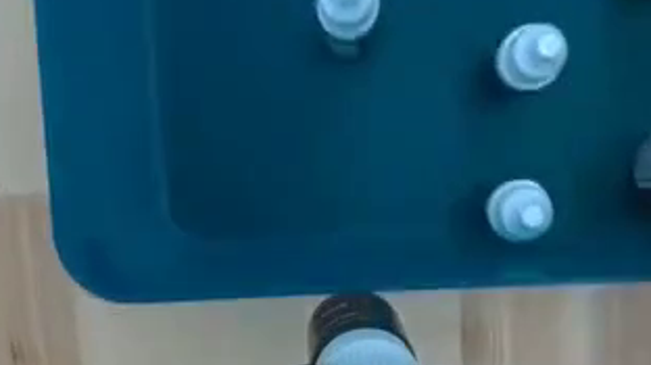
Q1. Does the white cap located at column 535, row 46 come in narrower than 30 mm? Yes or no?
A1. Yes.

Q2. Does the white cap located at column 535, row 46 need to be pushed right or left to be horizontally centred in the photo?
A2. left

